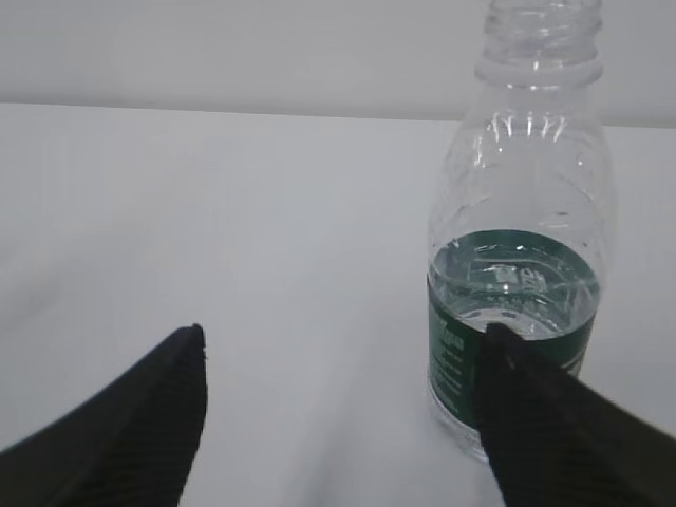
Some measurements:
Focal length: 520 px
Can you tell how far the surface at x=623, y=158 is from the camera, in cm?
39.6 cm or so.
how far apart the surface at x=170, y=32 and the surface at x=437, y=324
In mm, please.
Best guess: 465 mm.
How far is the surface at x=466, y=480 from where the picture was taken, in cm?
The camera is 21.1 cm from the surface at x=466, y=480.
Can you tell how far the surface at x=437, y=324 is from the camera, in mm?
Maybe 189 mm.
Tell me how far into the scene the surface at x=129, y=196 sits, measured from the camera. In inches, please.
The surface at x=129, y=196 sits about 16.4 in away.
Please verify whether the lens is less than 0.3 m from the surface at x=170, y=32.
Nope.
